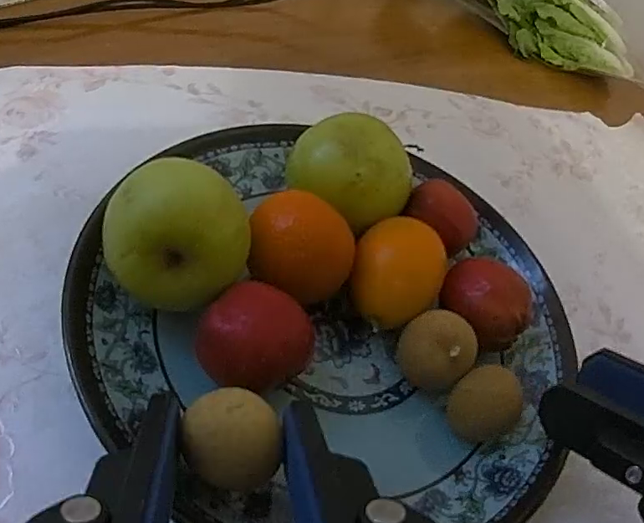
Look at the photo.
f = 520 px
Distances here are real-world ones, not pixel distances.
[INFO] spatial distance the spot at (x=548, y=407) to the spot at (x=272, y=115): 0.19 m
[INFO] the spot at (x=430, y=290) z-depth: 0.16 m
[INFO] depth of the spot at (x=546, y=414): 0.14 m
[INFO] the spot at (x=368, y=125) distance from lens: 0.17 m
[INFO] the spot at (x=5, y=100) camera depth: 0.22 m
[INFO] farthest of the spot at (x=548, y=407) and the spot at (x=157, y=418): The spot at (x=548, y=407)
[INFO] camera-to-spot at (x=272, y=115) distance: 0.25 m
[INFO] 3D distance between the spot at (x=5, y=100) and the spot at (x=368, y=125): 0.18 m
